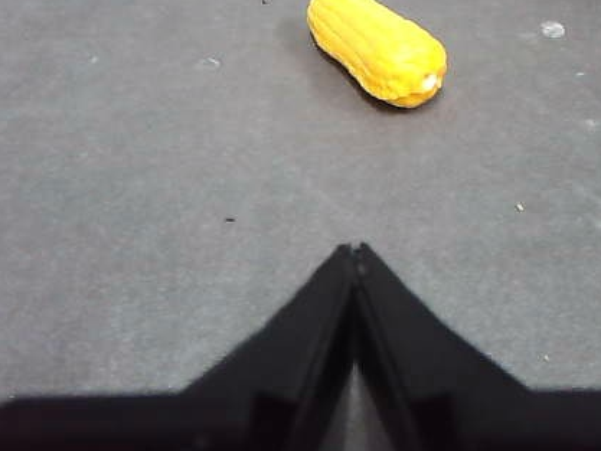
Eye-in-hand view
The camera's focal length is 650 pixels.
**Is the yellow corn cob left or right of the robot hand? Answer in JSON.**
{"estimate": "right"}

**How far in front of the end effector tip, along its axis, is the yellow corn cob (cm)? Answer in JSON.**
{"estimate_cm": 24.8}

